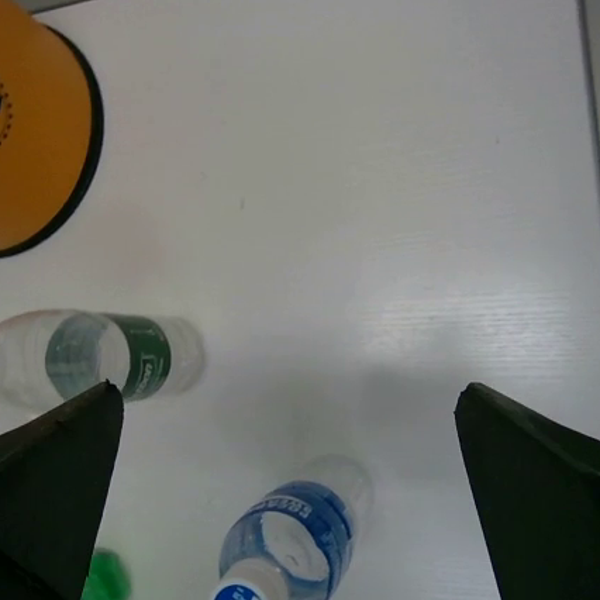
If I nudge the gripper to the left, will it move away from the green bottle at (106, 592)? Nope
Which horizontal direction does the blue-capped bottle at (286, 552) take toward the green bottle at (106, 592) in this image, right or left? Left
Does a forward translation of 2 cm leave the gripper's fingertips short of the point level with the green bottle at (106, 592)? Yep
Is the blue-capped bottle at (286, 552) supposed to come closer to the camera or go farther from the camera to get to the green bottle at (106, 592)? Farther
